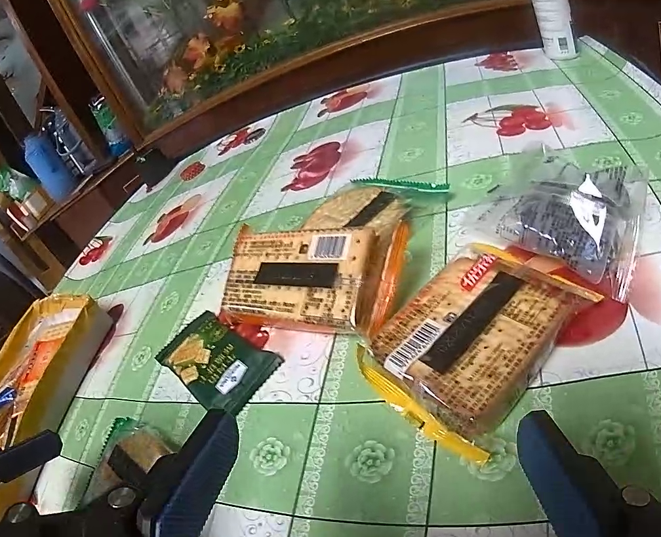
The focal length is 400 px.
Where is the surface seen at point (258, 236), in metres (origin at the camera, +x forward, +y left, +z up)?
(0.257, 0.047, 0.021)

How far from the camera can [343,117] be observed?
1.555ft

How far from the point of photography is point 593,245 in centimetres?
16.0

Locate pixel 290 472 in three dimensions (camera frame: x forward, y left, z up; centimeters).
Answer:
(16.8, 2.0, -9.3)

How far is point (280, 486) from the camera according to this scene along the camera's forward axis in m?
0.165

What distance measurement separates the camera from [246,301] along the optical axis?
0.241 metres

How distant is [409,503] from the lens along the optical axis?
136mm

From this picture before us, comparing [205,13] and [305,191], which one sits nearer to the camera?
[305,191]

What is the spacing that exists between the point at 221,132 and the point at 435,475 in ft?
4.607

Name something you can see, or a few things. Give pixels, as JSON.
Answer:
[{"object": "clear dark-filled bag", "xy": [574, 225]}]

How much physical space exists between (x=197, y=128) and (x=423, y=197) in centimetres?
129.2

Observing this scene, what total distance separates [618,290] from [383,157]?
0.799 feet

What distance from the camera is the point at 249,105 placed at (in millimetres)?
1267

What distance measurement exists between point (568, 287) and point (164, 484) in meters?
0.167

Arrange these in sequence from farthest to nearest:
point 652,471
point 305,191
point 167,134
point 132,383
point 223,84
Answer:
point 167,134
point 223,84
point 305,191
point 132,383
point 652,471

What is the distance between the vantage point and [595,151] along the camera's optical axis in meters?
0.241

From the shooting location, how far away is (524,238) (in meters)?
0.190

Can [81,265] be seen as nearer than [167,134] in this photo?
Yes
